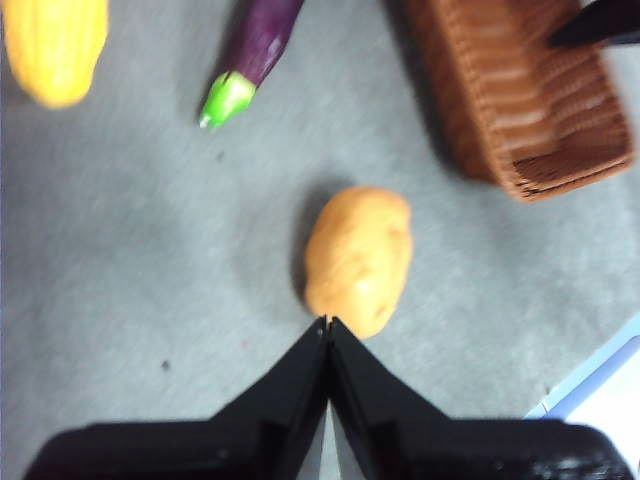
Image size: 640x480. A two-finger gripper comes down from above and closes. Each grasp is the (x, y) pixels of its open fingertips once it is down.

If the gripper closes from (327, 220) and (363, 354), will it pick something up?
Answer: No

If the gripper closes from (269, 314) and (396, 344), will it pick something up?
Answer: No

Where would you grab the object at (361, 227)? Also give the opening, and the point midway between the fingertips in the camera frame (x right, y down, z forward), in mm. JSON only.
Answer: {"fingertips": [[287, 239], [405, 281]], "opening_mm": 88, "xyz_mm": [14, 13, 275]}

